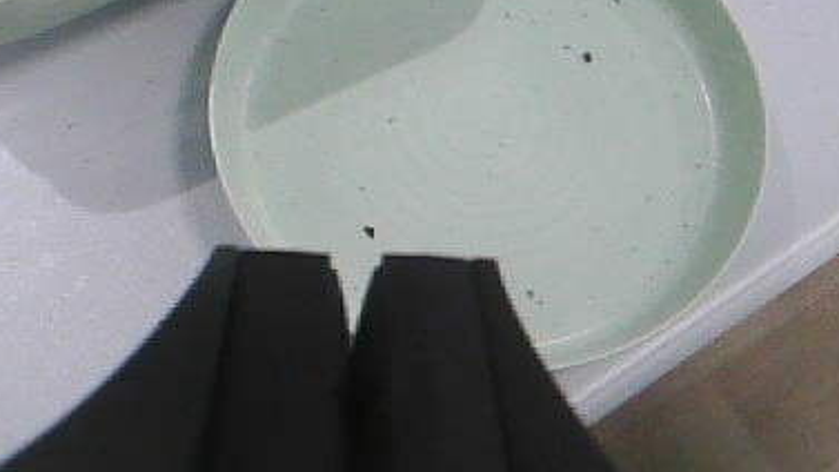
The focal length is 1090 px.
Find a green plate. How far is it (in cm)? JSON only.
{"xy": [468, 65], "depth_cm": 38.7}
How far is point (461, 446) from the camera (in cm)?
8.3
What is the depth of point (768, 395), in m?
1.093
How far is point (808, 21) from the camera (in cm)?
40.3
